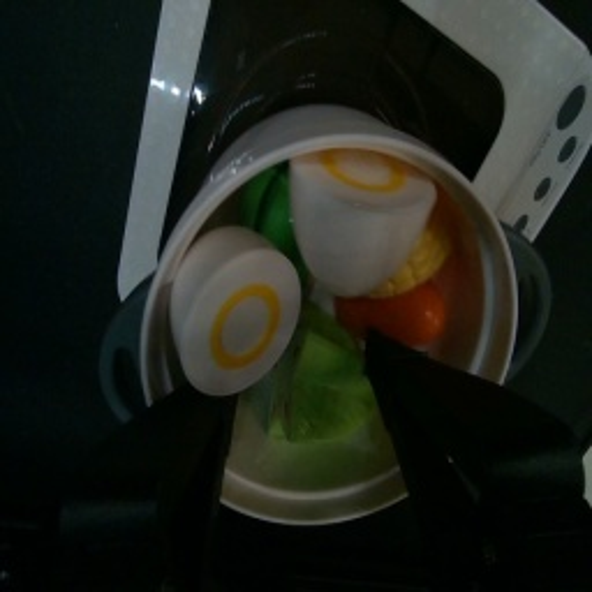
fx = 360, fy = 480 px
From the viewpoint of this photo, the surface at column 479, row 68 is 159 millimeters away.
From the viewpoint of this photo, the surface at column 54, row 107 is 158 millimeters away.
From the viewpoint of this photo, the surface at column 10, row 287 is 190 millimeters away.
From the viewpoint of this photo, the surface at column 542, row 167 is 180 millimeters away.
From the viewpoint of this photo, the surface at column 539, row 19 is 149 millimeters away.
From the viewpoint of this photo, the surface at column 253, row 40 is 151 millimeters away.
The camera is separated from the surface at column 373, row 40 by 154 millimeters.
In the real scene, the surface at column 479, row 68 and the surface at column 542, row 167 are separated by 54 millimeters, point to point.
